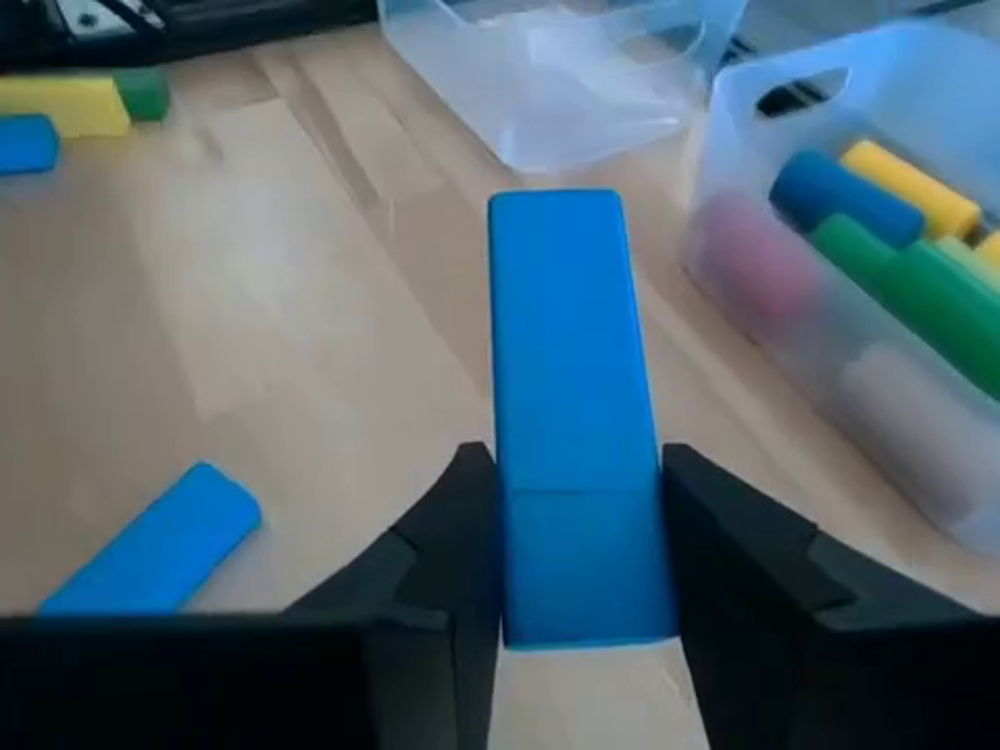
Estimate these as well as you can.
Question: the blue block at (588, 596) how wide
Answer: approx. 2.3 cm

